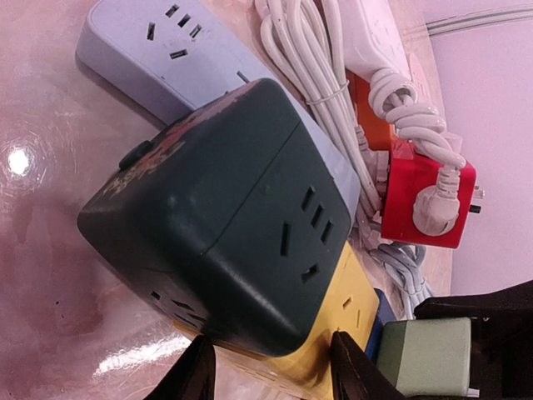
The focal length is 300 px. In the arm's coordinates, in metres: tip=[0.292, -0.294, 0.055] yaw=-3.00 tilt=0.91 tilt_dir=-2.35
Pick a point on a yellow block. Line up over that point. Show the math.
Yellow block: at (301, 374)
Where the gripper would land: (271, 346)
Gap right in the picture ≈ 0.000 m
Gap up in the picture ≈ -0.007 m
Picture right, in the arm's axes = (cos(yaw), sin(yaw)) = (cos(-3.00), sin(-3.00)) = (-0.990, -0.141)
Picture up, in the arm's axes = (-sin(yaw), cos(yaw)) = (0.141, -0.990)
Move = gap right · picture right + gap up · picture up = 0.000 · (-0.990, -0.141) + (-0.007) · (0.141, -0.990) = (-0.001, 0.007) m
Goal = tip + move = (0.292, -0.294) + (-0.001, 0.007) = (0.291, -0.287) m
Length of the move = √((-0.001)² + 0.007²) = 0.007 m
Lined up before the move (within 0.02 m)? 0.007 < 0.02, so yes
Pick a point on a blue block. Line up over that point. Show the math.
Blue block: at (386, 316)
Where the gripper would land: (271, 346)
Gap right in the picture ≈ 0.070 m
Gap up in the picture ≈ -0.007 m, after correcting for the viewing angle (in raw pixels, the point is above the landing spot)
Picture right, in the arm's axes = (cos(yaw), sin(yaw)) = (cos(-3.00), sin(-3.00)) = (-0.990, -0.141)
Picture up, in the arm's axes = (-sin(yaw), cos(yaw)) = (0.141, -0.990)
Move = gap right · picture right + gap up · picture up = 0.070 · (-0.990, -0.141) + (-0.007) · (0.141, -0.990) = (-0.070, -0.003) m
Goal = tip + move = (0.292, -0.294) + (-0.070, -0.003) = (0.222, -0.297) m
Length of the move = √((-0.070)² + (-0.003)²) = 0.070 m
Lined up before the move (within 0.02 m)? 0.070 ≥ 0.02, so no
